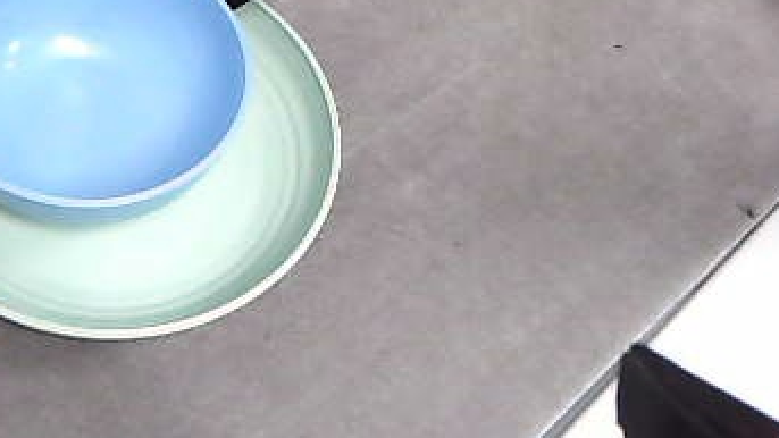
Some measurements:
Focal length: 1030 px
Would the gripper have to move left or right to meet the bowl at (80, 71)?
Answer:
Left!
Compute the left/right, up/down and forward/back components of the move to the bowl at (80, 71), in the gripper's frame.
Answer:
78 mm left, 71 mm down, 358 mm forward
